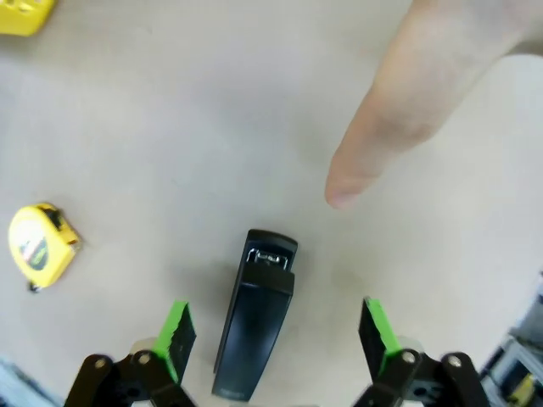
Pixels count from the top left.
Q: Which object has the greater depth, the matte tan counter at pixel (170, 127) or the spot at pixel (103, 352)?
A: The spot at pixel (103, 352) is further.
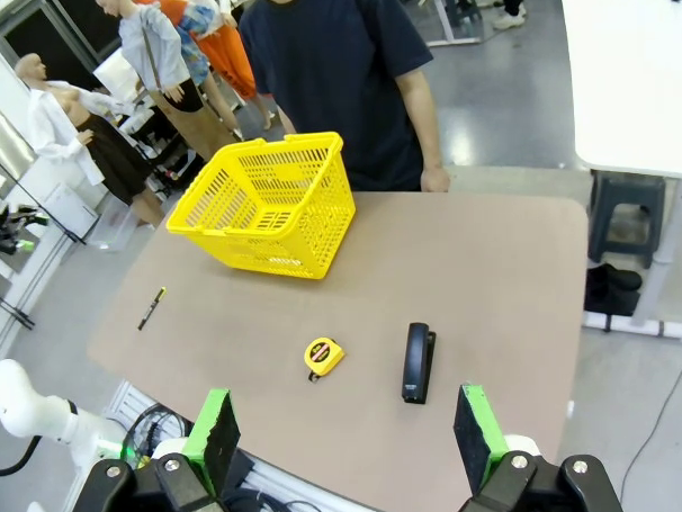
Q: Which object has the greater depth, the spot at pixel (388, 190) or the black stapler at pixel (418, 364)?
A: The spot at pixel (388, 190) is further.
